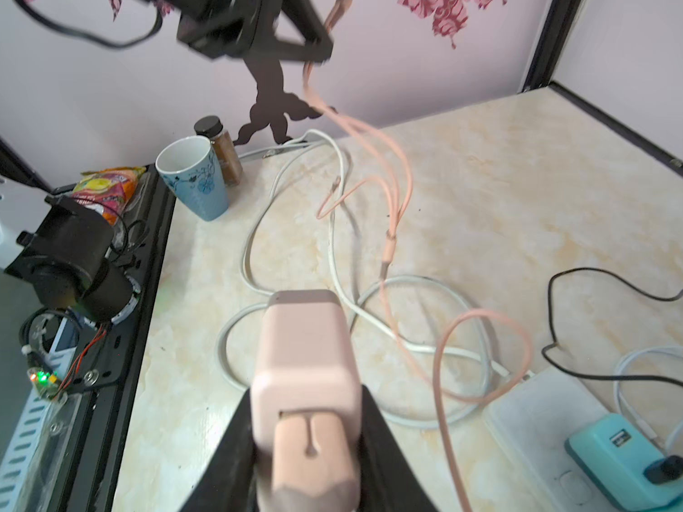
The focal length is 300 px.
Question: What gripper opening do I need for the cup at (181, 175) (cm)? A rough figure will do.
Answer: 7 cm

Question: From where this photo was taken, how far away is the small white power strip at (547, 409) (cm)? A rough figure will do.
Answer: 24 cm

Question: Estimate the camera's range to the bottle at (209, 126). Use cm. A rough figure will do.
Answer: 47 cm

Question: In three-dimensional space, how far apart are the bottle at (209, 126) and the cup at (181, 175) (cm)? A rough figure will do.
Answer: 10 cm

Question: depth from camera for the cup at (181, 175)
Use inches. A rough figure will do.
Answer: 16 in

